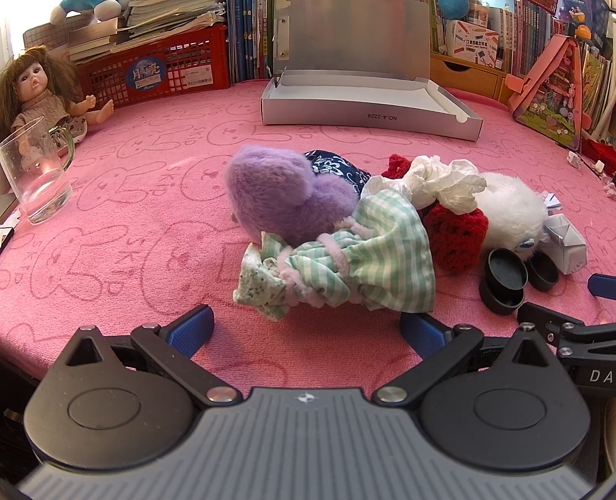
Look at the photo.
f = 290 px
If you stretched a string from the white plush seen at (508, 211) straight to the green checked cloth seen at (365, 250), how long would it be, in cm? -> 12.7 centimetres
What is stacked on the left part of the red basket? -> Books and papers.
Let me know the depth of the point at (230, 291). Measure in cm. -> 16.4 centimetres
How far off is the red crate seen at (161, 73) from whoever took this picture, in cm? -> 47.3 centimetres
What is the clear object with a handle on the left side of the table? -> A glass mug.
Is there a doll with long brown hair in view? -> Yes, at the upper left.
Depth estimate for the green checked cloth seen at (365, 250), please. Measure in cm. -> 11.5 centimetres
